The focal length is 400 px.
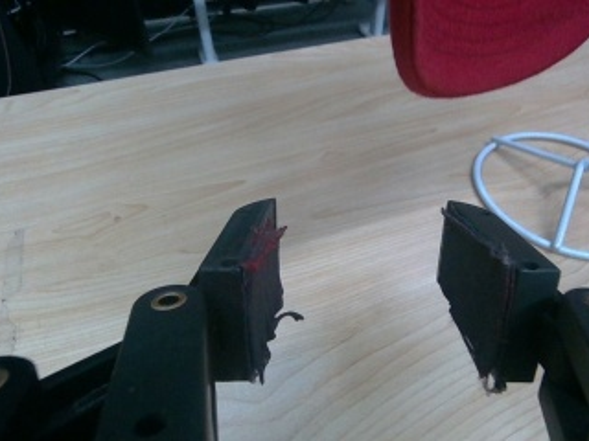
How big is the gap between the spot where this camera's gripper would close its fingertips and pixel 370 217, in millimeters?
171

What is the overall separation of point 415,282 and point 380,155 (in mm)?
123

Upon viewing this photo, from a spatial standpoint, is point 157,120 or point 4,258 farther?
point 157,120

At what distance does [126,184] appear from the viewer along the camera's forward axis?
12.23 inches

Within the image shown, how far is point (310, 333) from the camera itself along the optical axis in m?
0.223

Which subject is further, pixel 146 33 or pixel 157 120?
pixel 146 33

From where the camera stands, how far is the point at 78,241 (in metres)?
0.274

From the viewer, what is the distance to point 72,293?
0.247m

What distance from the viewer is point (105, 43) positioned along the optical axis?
5.634 feet

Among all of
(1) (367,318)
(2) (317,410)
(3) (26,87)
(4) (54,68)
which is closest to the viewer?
(2) (317,410)

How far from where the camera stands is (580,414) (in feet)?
0.197

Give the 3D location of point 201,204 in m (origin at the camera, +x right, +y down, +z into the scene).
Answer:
(-0.066, -0.011, 0.293)

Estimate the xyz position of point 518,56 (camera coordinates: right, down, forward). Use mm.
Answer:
(80, -59, 137)

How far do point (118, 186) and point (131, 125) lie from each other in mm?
79

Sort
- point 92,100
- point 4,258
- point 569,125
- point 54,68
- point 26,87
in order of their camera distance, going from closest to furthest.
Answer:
point 4,258, point 569,125, point 92,100, point 26,87, point 54,68

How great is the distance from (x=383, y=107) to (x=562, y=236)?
19.3 cm

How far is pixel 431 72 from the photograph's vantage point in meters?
0.108

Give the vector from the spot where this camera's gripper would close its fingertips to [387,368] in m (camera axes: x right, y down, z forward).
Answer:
(0.031, 0.071, 0.095)

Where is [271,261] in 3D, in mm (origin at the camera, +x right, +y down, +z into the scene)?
(-5, 9, 89)

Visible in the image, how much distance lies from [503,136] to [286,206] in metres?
0.199

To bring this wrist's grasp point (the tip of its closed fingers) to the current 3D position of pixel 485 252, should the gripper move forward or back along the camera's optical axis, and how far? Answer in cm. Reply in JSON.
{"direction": "back", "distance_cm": 3.5}

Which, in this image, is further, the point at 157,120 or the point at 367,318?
the point at 157,120

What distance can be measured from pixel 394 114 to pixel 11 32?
4.041ft

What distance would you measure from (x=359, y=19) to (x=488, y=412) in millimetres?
2042

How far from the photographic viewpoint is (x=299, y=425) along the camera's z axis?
192mm

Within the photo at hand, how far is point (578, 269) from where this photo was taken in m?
0.243

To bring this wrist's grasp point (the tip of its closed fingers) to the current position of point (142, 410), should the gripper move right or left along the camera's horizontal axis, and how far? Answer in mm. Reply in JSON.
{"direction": "left", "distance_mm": 36}
